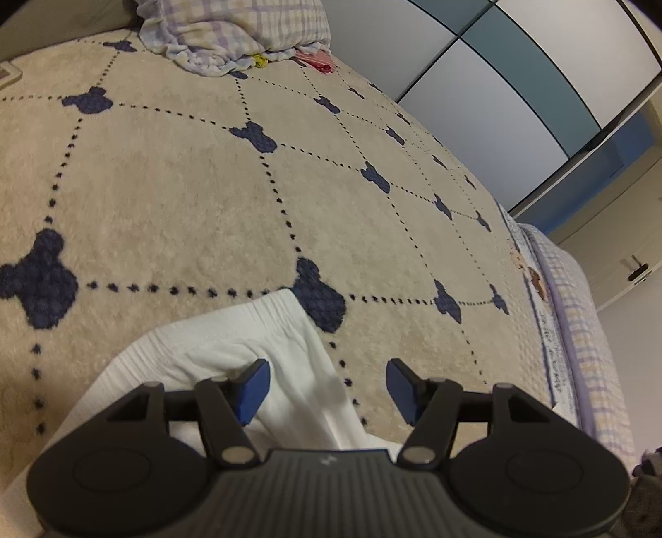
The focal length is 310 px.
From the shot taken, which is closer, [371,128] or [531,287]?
[371,128]

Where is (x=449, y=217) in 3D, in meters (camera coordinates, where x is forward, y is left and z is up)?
(0.571, -0.241, 0.147)

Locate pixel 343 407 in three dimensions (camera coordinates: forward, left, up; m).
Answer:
(0.180, -0.009, -0.071)

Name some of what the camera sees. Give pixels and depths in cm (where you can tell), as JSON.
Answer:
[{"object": "ribbed elastic band", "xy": [215, 327]}, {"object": "beige blanket", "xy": [186, 199], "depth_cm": 22.1}]

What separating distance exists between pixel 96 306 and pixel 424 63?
63.85 inches

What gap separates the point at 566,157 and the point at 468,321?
1561mm

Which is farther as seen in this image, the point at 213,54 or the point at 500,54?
the point at 500,54

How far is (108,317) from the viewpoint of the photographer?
145 mm

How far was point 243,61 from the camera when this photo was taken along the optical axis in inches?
16.96

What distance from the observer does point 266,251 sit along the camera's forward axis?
0.791 feet

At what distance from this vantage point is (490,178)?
4.674 ft

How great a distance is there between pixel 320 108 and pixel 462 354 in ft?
1.563

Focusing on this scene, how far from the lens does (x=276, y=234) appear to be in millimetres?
258

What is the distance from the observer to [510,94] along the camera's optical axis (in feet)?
3.609

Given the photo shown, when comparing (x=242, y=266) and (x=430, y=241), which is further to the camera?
(x=430, y=241)

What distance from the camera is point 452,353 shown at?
0.321m

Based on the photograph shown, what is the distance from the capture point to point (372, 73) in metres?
1.255

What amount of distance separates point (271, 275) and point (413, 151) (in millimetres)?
601
